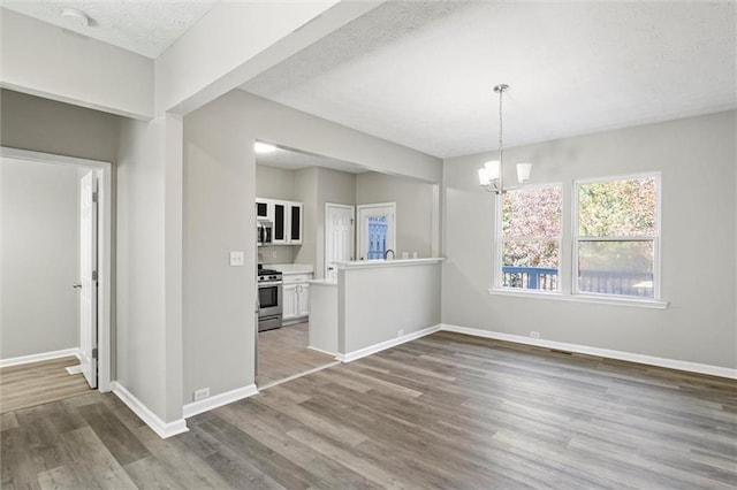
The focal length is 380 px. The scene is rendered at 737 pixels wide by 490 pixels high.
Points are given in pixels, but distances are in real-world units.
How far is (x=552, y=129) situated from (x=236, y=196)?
3757 mm

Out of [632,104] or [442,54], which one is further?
[632,104]

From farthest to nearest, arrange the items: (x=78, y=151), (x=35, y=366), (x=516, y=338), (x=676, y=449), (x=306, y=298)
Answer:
(x=306, y=298), (x=516, y=338), (x=35, y=366), (x=78, y=151), (x=676, y=449)

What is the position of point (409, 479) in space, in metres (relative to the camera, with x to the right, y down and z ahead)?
(0.24, 1.40, 2.25)

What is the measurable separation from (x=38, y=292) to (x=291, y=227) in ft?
11.8

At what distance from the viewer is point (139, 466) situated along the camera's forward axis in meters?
2.36

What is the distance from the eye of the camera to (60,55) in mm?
2389

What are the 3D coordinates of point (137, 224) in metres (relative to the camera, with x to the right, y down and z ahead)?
(-1.92, -0.17, 3.13)

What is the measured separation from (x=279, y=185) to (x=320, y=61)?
4.21m

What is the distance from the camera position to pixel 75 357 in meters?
4.50

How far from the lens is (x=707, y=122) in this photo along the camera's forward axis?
4051mm

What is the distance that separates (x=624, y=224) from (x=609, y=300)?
0.94 metres

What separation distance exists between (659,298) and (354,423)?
3.83 metres

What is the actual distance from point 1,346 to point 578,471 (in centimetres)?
566

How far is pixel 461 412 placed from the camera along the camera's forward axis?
314cm

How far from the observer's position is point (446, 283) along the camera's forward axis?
6.07m

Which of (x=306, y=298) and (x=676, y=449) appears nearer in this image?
(x=676, y=449)

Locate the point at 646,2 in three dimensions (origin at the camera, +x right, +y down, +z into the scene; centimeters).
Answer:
(163, -142, 220)

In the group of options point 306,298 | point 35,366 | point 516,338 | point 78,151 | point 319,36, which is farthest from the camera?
point 306,298

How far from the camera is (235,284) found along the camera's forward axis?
335cm

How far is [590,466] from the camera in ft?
7.84

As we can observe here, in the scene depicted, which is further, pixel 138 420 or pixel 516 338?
pixel 516 338

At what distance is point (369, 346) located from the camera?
4.78 meters
